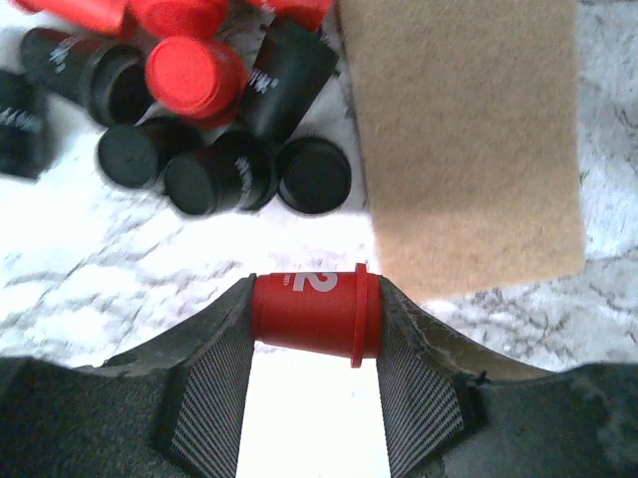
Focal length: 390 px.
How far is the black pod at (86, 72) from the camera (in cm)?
15.1
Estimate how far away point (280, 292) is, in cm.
13.1
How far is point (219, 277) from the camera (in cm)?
19.9
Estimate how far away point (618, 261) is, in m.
0.202
